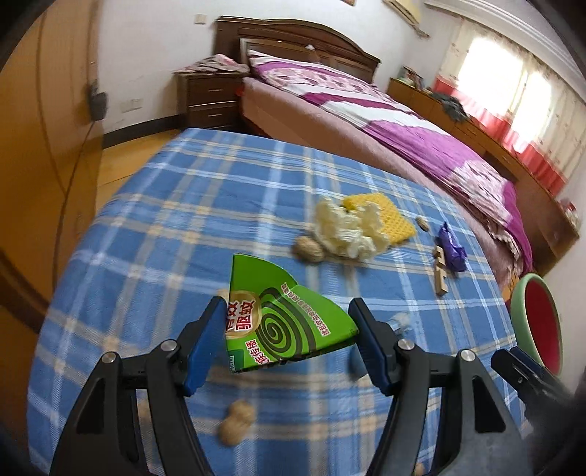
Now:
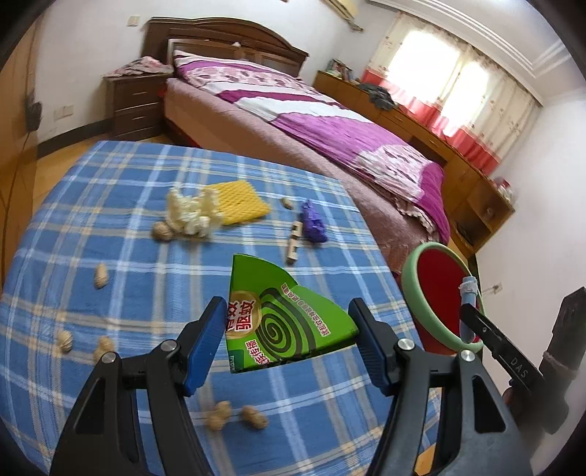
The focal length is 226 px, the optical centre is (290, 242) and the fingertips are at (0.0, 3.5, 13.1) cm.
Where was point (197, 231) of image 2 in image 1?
[358, 254]
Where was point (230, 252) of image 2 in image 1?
[387, 282]
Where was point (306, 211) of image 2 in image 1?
[446, 236]
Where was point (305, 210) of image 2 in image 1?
[445, 235]
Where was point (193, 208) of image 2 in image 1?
[353, 225]
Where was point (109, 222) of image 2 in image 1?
[226, 229]
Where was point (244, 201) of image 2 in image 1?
[390, 220]
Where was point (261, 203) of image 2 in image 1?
[407, 223]
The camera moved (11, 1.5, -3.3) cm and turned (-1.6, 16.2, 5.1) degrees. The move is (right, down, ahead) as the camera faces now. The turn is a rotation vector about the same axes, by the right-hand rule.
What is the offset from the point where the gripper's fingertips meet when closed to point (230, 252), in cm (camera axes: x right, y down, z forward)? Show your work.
In image 1: (387, 282)
Lens distortion: too large to triangulate
Estimated depth ≈ 26.2 cm
Right of the camera ≈ -7.2 cm
Down from the camera ≈ 1.3 cm
Offset = (right, down, depth) − fingertips = (-7.2, 1.3, 26.2) − (0.0, 3.5, 13.1) = (-7.2, -2.2, 13.1) cm
Would closing now pinch that exact spot? no
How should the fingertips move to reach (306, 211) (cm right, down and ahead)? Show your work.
In image 1: (446, 236)
Lens distortion: too large to triangulate
Estimated depth ≈ 34.3 cm
Right of the camera = (x − centre x) × depth / focal length = (306 − 290) × 34.3 / 226 = 2.4 cm
Down from the camera = (y − centre y) × depth / focal length = (211 − 242) × 34.3 / 226 = -4.7 cm
Offset = (right, down, depth) − fingertips = (2.4, -4.7, 34.3) − (0.0, 3.5, 13.1) = (2.4, -8.2, 21.2) cm
Would closing now pinch that exact spot? no
